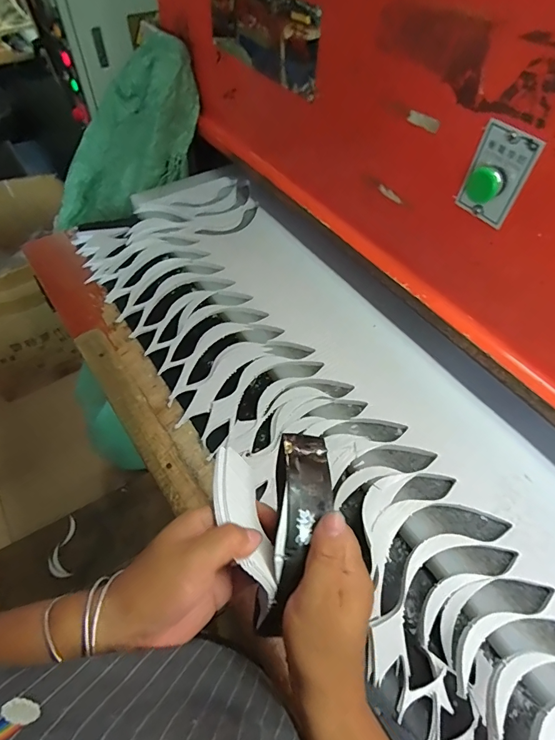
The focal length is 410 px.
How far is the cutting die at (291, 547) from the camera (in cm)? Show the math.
Opposite edges: (306, 434), (278, 636)
True size ≈ 15.1 cm
Apparent size = √((306 − 278)² + (636 − 434)²) = 204 px
Distance from the camera = focal length × true size ÷ apparent size = 410 × 15.1 ÷ 204 = 30.3 cm
